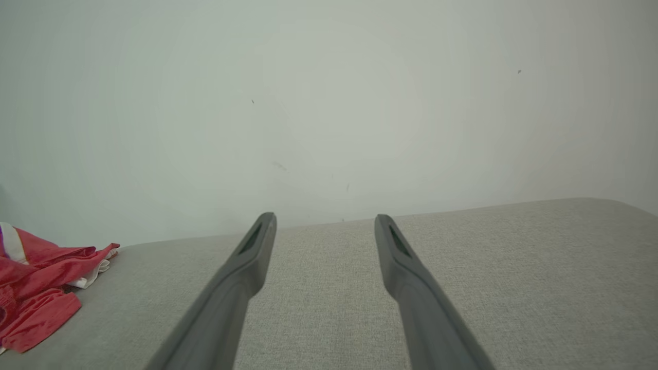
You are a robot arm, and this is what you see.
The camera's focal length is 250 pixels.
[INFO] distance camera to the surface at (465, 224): 14.4 inches.
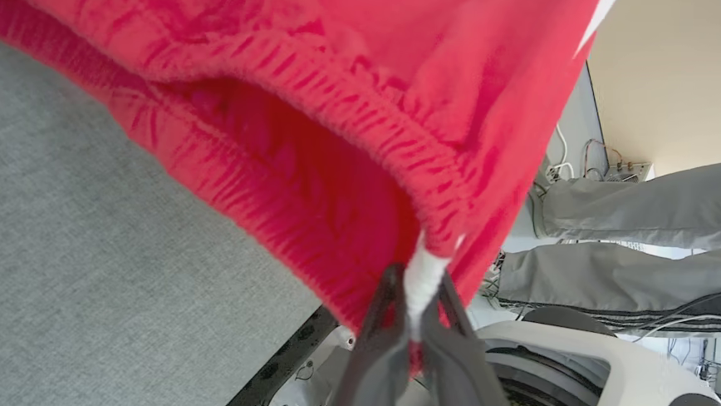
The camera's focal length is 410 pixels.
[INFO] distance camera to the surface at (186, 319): 7.2 inches.
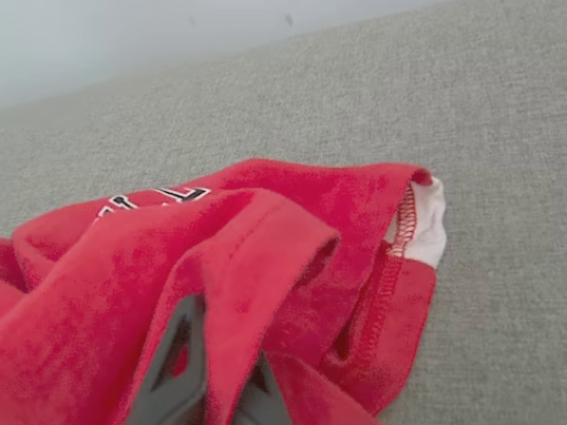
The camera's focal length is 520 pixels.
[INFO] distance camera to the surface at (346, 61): 10.5 inches.
